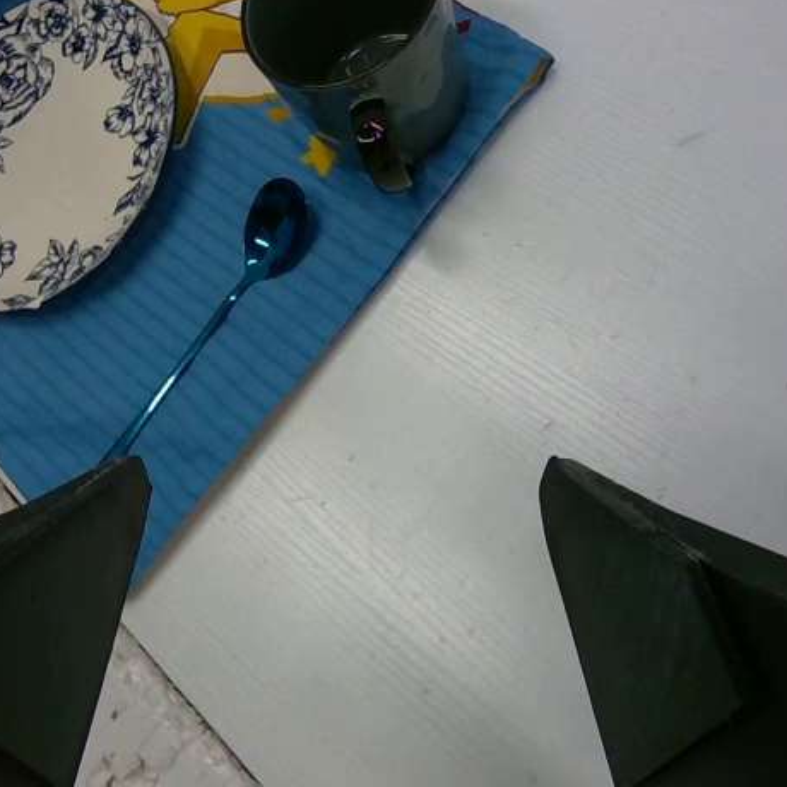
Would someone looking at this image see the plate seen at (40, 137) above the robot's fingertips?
yes
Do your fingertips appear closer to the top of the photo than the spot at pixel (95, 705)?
yes
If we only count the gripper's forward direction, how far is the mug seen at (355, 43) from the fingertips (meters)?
0.285
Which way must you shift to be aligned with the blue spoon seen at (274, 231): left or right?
left
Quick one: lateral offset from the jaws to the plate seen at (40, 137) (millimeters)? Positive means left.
194
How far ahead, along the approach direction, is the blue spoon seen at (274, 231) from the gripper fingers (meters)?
0.195
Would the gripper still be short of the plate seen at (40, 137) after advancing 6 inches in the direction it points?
yes
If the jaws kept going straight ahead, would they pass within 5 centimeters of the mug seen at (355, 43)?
yes
